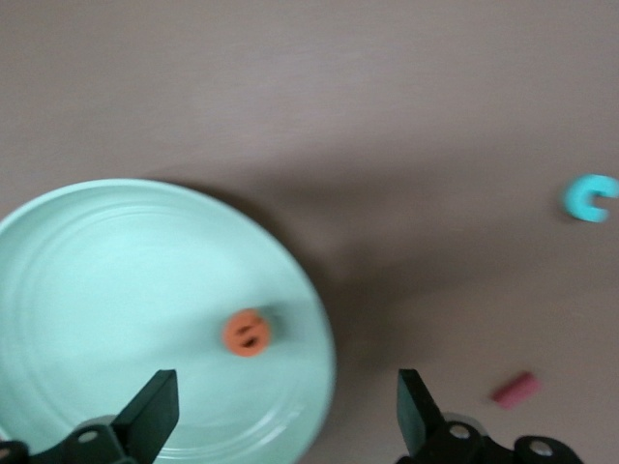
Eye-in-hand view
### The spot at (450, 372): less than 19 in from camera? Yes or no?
Yes.

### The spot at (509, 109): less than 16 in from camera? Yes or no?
Yes.

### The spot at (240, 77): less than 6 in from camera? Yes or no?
No.

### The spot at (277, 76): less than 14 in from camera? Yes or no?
Yes.

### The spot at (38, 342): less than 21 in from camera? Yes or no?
Yes.

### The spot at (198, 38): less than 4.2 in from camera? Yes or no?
No.

